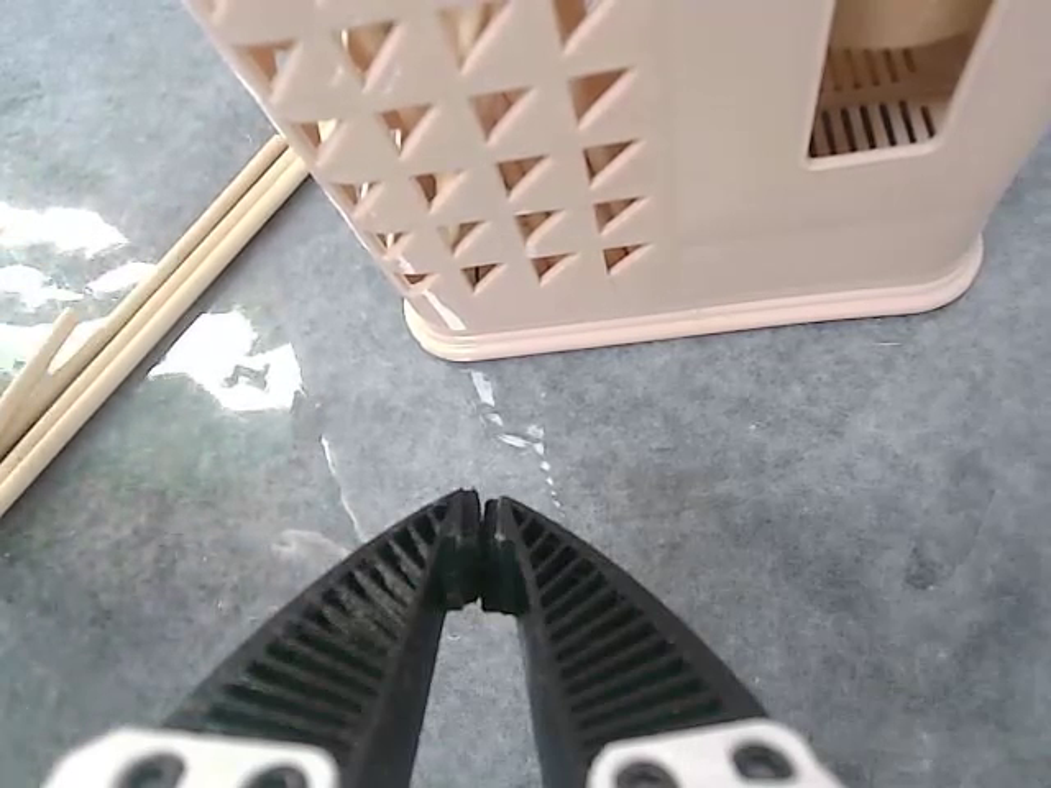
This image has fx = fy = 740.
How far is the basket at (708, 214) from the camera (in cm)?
13.9
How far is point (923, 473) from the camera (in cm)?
16.4
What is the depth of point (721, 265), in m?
0.16
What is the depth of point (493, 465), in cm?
18.4
